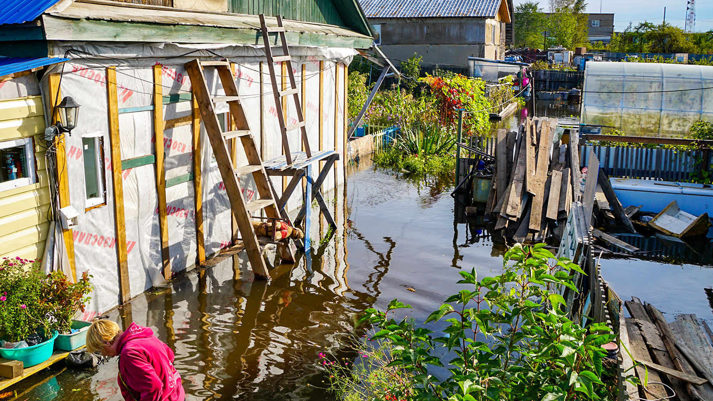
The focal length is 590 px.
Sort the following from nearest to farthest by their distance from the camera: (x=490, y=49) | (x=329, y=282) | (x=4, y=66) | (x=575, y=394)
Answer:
1. (x=575, y=394)
2. (x=4, y=66)
3. (x=329, y=282)
4. (x=490, y=49)

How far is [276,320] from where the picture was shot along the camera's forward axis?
7.36m

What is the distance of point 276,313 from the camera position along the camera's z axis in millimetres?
7576

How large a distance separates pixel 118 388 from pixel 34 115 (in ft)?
9.37

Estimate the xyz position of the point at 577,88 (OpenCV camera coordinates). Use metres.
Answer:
(14.84, -7.51, 39.70)

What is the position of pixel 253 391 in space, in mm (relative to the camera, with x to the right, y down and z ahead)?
(-1001, 1864, 5726)

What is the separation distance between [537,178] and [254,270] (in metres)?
5.99

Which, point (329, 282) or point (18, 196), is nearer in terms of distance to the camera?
point (18, 196)

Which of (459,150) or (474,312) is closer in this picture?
(474,312)

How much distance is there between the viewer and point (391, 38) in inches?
1438

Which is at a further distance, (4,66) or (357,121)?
(357,121)

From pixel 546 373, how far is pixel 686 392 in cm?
215

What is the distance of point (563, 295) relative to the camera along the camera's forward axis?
23.0 ft

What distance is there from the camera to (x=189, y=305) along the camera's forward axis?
7635 mm

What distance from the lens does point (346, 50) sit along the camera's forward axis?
45.1ft

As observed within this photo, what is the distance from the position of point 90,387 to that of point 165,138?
355cm

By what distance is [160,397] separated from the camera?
406 cm

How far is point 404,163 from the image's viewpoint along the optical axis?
17.0m

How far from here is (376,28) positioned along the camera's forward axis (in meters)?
36.9

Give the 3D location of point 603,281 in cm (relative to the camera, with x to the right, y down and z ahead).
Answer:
(218, 71, 523)

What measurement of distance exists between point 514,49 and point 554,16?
26.1 ft

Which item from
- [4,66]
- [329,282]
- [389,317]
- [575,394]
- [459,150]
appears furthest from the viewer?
[459,150]

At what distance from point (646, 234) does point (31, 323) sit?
35.9ft
